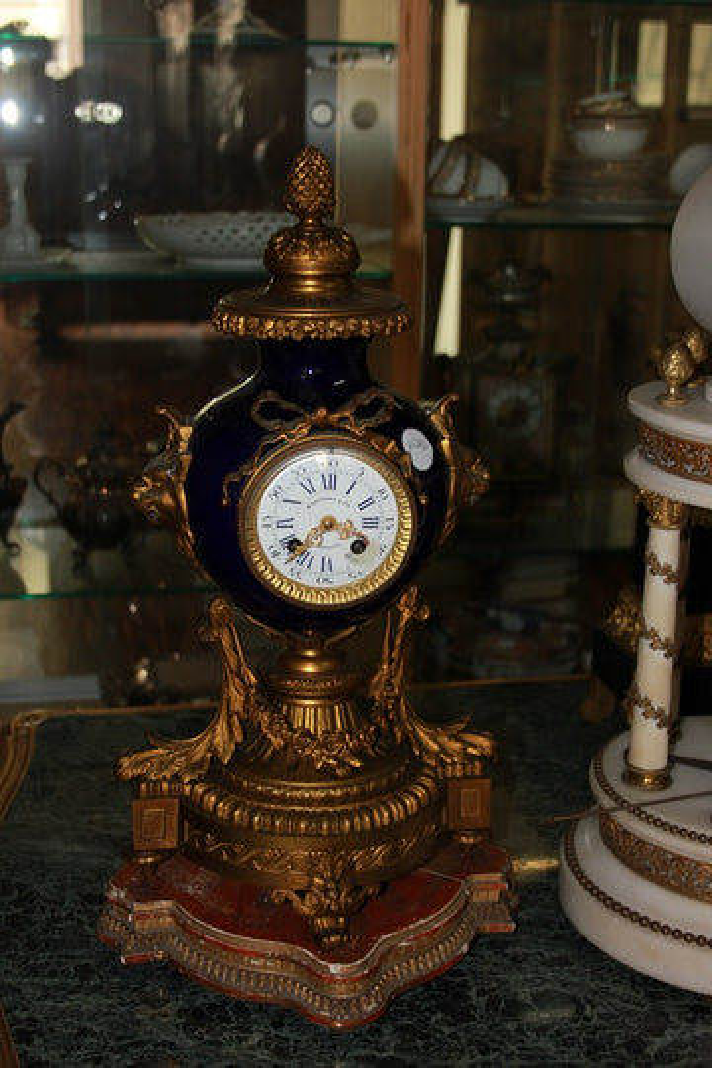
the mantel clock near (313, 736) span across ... 0.7 feet.
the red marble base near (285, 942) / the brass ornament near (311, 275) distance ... 1.2 feet.
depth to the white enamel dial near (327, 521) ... 4.5 feet.
